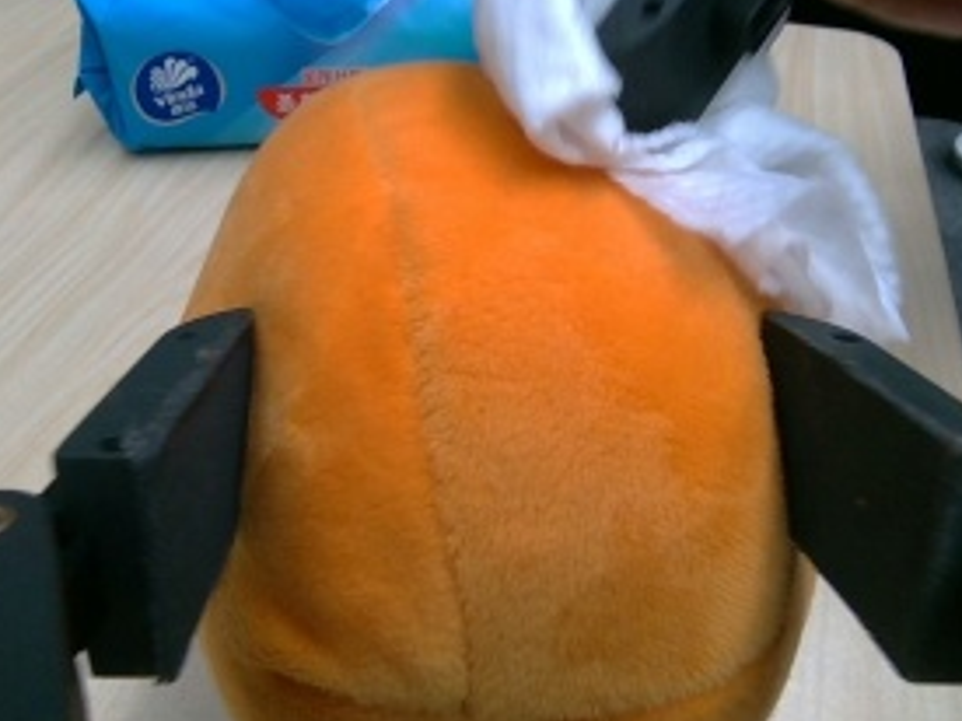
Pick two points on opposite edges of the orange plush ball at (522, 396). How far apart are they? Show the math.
Real span ≈ 5.8 cm
Edges: (254, 408), (767, 386)
Span in the image = √((767 − 254)² + (408 − 386)²) = 513 px
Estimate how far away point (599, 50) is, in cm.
9.6
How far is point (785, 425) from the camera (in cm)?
8.7
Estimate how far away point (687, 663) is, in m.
0.077
